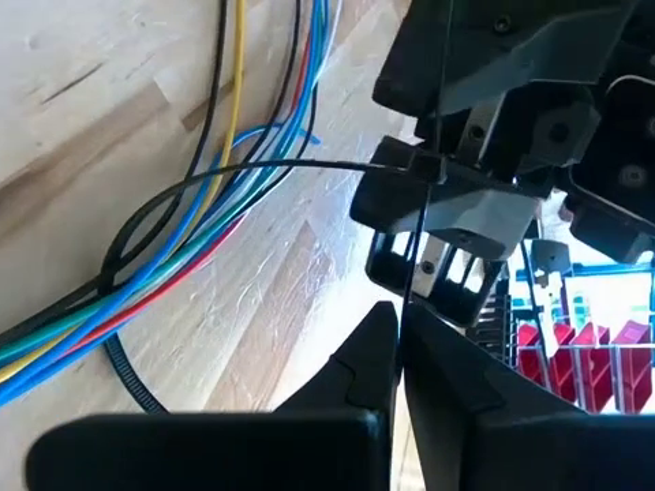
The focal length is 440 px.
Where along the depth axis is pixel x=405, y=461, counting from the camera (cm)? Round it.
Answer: 29
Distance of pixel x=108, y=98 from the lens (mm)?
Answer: 130
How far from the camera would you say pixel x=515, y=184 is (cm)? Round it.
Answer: 14
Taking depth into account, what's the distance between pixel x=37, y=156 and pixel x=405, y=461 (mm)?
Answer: 270
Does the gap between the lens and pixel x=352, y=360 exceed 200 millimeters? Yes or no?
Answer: no
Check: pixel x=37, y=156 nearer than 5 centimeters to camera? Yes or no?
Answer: no
